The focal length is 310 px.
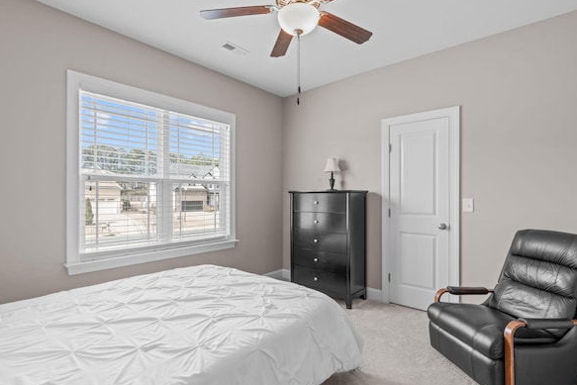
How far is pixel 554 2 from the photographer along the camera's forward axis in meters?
2.52

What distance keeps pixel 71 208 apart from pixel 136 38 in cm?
172

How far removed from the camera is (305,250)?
3.92m

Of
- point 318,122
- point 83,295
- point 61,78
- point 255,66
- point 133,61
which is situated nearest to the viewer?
point 83,295

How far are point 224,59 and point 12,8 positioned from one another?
1790 millimetres

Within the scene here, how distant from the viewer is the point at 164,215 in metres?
3.32

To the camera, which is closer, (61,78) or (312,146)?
(61,78)

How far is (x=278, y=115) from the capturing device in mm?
4713

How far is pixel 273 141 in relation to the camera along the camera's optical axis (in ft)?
15.1

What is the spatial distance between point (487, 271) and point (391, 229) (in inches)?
40.3

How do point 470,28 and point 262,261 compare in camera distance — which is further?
point 262,261

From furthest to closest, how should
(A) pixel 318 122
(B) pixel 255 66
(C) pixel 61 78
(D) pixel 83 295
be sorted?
(A) pixel 318 122 > (B) pixel 255 66 > (C) pixel 61 78 > (D) pixel 83 295

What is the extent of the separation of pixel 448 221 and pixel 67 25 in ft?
13.0

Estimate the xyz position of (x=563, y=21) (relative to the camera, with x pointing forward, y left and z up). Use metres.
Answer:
(2.67, -2.30, 1.43)

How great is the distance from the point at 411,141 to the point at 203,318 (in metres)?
2.91

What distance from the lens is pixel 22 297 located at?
2334mm

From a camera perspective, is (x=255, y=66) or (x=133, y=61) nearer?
(x=133, y=61)

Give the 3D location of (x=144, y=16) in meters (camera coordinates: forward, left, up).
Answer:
(2.65, 1.22, 1.50)

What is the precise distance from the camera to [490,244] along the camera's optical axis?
301cm

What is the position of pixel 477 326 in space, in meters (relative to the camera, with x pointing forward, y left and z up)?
(2.05, -1.24, -0.88)

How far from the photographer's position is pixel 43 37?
8.06 ft

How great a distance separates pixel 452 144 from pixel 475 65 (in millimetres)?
767

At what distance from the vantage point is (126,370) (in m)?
1.15
